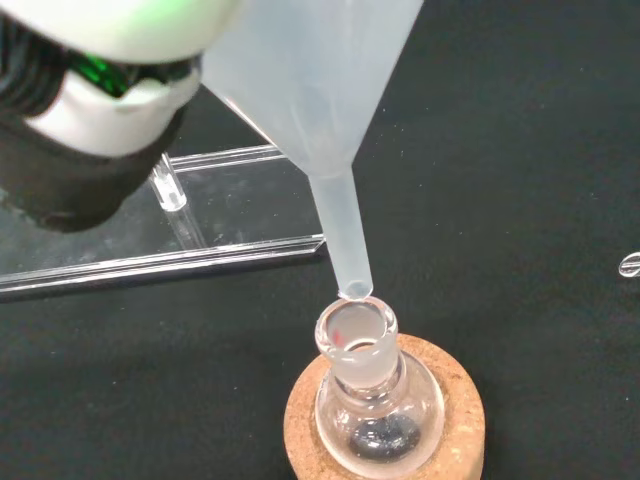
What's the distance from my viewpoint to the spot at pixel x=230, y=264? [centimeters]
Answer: 34.6 cm
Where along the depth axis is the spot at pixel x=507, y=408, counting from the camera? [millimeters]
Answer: 264 mm
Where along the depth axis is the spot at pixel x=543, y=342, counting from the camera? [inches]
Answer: 11.1 in
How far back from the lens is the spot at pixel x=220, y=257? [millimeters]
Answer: 349 mm
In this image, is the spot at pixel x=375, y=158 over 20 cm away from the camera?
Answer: Yes
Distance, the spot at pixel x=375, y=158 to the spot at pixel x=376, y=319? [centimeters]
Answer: 20.9 cm
